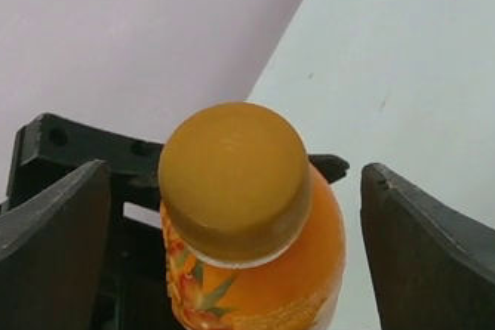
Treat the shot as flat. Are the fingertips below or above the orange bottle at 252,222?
above
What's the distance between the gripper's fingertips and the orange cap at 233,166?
3 millimeters
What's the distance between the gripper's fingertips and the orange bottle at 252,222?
13 millimeters
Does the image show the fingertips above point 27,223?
yes
